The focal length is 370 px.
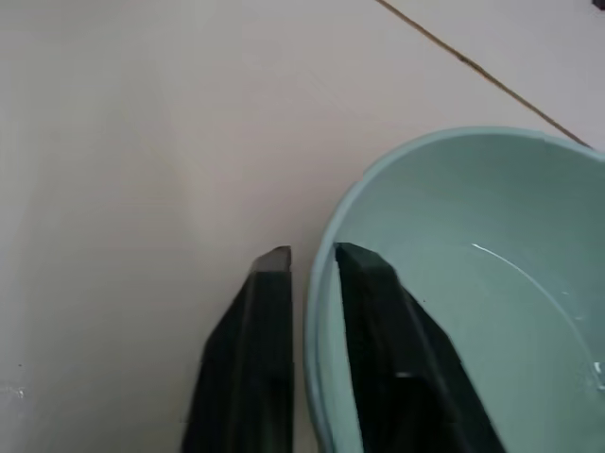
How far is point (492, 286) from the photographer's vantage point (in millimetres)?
133

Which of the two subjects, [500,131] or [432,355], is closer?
[432,355]

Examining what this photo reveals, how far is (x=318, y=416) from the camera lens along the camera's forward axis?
2.95 inches

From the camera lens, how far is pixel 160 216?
0.13 m

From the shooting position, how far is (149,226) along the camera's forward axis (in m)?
0.12

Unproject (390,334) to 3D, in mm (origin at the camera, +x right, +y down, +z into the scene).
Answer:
(16, 19, 64)

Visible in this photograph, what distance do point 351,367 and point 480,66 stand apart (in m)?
0.21

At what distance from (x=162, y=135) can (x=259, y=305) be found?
0.10 m

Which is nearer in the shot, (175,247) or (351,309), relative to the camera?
(351,309)

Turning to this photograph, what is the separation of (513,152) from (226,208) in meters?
0.09

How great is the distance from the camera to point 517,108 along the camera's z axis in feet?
0.64

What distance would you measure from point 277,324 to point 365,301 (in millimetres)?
18

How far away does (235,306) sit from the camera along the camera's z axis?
72 millimetres

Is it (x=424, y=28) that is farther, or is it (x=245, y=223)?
(x=424, y=28)

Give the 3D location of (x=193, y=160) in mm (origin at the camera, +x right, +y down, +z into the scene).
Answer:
(-38, -24, 137)

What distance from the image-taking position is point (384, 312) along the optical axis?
0.222 feet

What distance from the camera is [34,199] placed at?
0.392 feet

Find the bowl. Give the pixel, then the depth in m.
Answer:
[492,284], 0.133 m
